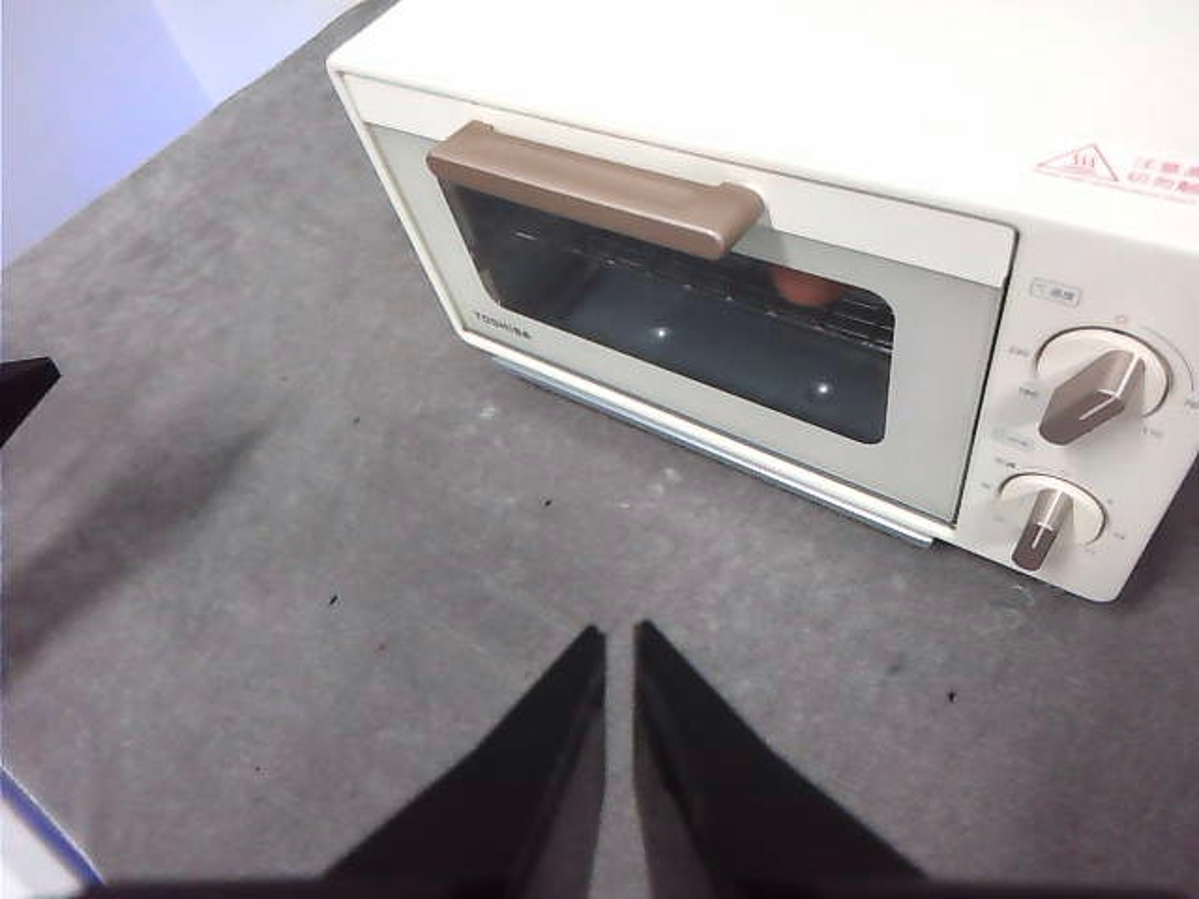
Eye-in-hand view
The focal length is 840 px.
Measure the width of the handle at column 688, row 216 from the image. Use millimetres. Digits only.

25

Give the depth of the handle at column 688, row 216 relative to the camera. Use millimetres. Digits only.

282

